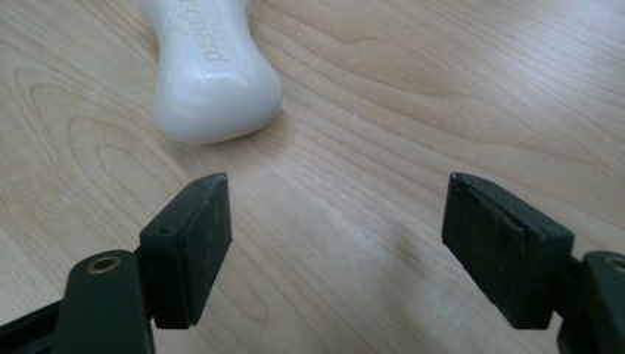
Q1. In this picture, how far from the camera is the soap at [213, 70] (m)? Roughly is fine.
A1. 0.12 m.

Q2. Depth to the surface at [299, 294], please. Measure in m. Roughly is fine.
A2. 0.12 m.

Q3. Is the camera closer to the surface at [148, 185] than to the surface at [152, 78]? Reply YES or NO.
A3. YES.

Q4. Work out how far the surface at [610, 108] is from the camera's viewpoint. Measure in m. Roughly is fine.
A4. 0.15 m.

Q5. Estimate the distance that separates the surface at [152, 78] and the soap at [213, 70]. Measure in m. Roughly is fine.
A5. 0.05 m.

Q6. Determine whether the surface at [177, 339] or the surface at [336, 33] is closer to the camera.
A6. The surface at [177, 339].

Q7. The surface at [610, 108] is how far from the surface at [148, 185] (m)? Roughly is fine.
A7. 0.21 m.

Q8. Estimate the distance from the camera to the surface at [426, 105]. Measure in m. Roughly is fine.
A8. 0.15 m.

